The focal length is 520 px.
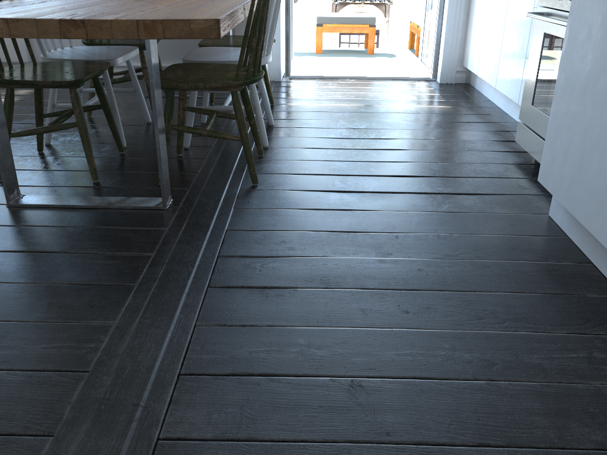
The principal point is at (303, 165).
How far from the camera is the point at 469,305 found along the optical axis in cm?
145

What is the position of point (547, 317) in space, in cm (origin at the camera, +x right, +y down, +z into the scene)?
(66, 41, 141)

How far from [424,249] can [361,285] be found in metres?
0.31

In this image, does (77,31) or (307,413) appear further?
(77,31)

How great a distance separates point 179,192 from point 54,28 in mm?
781

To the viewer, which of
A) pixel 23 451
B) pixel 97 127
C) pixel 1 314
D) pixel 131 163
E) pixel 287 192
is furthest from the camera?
pixel 97 127

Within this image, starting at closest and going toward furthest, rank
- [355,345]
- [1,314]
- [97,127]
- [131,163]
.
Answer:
[355,345]
[1,314]
[131,163]
[97,127]

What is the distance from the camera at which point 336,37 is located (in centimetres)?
1214

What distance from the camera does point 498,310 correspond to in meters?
1.43

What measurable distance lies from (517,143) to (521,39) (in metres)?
0.72

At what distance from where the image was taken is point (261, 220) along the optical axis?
1.91m

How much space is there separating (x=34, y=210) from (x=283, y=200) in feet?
3.09

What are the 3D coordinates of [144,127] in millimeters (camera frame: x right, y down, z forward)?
(-898, -213, 2955)

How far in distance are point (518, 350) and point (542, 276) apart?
0.37 metres

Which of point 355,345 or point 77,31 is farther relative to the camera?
point 77,31

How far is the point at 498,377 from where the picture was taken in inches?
47.3

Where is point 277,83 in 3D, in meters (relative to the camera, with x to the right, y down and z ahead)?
(-0.20, -0.63, 4.04)

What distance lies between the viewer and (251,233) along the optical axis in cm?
183

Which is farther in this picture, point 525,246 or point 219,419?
point 525,246

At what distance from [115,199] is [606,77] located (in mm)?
1728

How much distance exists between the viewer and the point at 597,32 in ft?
5.04

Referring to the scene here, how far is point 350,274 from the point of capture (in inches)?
62.3

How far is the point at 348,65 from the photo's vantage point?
4.57 m
